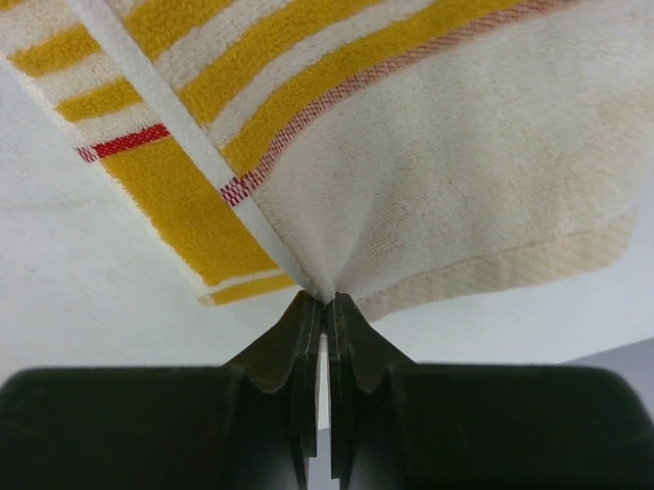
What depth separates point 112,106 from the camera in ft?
0.385

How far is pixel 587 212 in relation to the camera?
17.6 cm

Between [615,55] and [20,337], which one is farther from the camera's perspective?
[20,337]

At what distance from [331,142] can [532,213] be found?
0.324 feet

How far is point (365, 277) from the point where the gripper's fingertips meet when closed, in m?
0.027

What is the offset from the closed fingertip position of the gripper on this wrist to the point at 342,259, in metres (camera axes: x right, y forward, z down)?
(0.010, 0.004, -0.013)

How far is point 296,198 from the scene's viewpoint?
12.6 centimetres

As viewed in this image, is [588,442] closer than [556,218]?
Yes

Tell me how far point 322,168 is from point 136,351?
0.535ft

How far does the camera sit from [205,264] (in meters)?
0.166

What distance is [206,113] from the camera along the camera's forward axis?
0.104 m

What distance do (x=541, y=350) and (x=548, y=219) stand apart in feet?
0.481

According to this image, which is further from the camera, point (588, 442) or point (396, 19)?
point (396, 19)

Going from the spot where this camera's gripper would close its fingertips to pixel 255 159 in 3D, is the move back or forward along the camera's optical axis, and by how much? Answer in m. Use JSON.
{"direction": "back", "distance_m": 0.035}

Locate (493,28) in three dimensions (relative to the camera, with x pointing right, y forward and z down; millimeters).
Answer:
(45, 107, -58)

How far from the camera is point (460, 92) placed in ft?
0.398

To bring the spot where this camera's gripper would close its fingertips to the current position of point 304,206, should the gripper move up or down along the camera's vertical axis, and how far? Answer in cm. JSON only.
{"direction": "up", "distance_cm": 3.0}

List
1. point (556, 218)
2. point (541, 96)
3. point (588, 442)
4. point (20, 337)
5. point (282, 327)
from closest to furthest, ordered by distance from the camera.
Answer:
point (588, 442), point (282, 327), point (541, 96), point (556, 218), point (20, 337)

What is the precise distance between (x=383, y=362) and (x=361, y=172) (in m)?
0.072

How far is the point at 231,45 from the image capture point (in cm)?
9.8

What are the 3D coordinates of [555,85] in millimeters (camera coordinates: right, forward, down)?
(72, 124, -49)

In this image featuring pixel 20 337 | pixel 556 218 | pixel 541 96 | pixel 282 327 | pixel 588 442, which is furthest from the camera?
pixel 20 337

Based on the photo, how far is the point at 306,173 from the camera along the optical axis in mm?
125

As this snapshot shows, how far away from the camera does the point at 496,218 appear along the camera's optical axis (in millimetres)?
167

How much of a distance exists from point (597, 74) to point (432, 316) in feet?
0.475

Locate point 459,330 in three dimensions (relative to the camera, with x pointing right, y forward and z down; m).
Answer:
(0.082, 0.246, 0.053)

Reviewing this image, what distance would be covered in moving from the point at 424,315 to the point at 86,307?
0.175m
